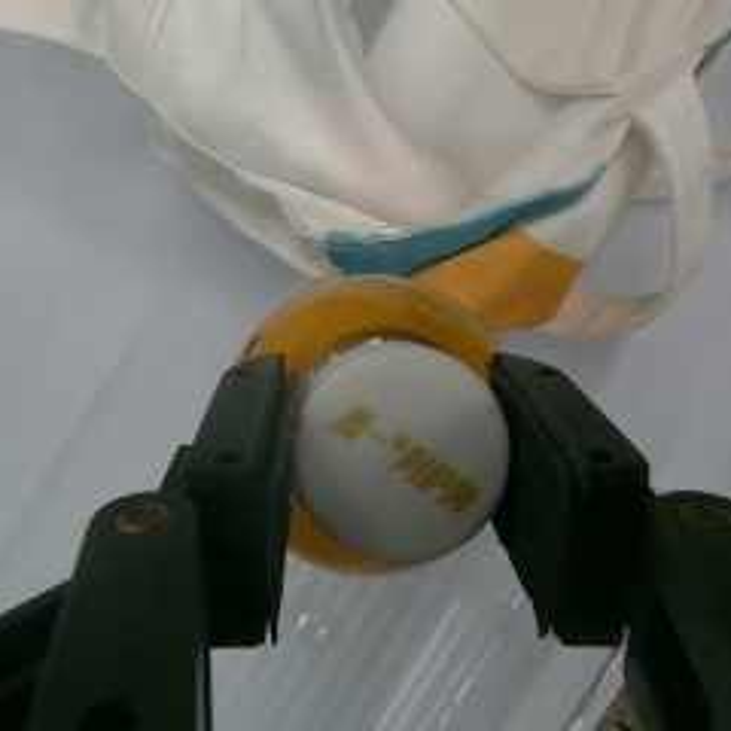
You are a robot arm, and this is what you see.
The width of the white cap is 0.03 m.
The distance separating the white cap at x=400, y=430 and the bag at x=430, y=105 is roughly 0.24 m.
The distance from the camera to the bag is 0.29 m.
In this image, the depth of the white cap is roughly 0.09 m.
